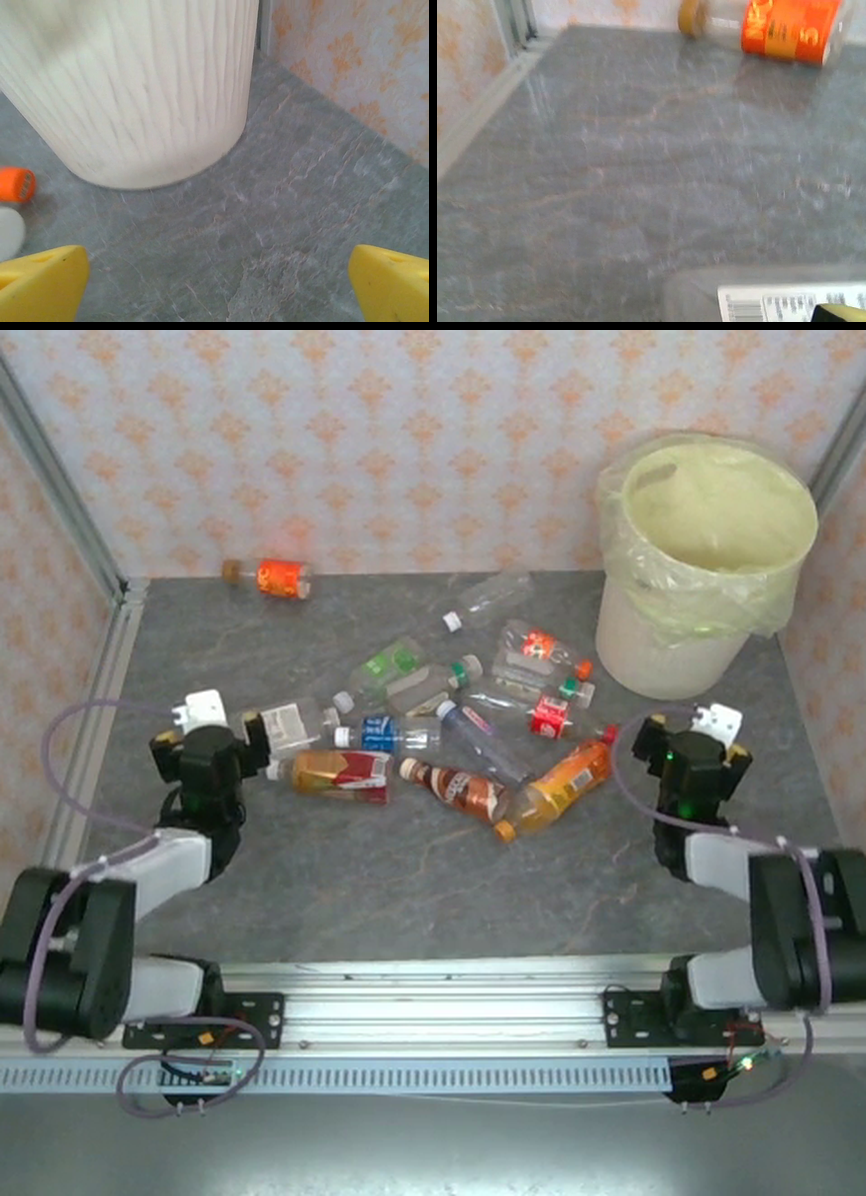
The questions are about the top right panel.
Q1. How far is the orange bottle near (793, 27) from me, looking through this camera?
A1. About 0.364 meters from the camera.

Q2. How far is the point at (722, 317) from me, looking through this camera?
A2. About 0.161 meters from the camera.

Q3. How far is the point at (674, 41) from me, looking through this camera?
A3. About 0.445 meters from the camera.

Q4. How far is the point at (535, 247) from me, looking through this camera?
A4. About 0.247 meters from the camera.

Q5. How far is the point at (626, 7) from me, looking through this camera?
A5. About 0.472 meters from the camera.

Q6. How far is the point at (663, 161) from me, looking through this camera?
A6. About 0.305 meters from the camera.

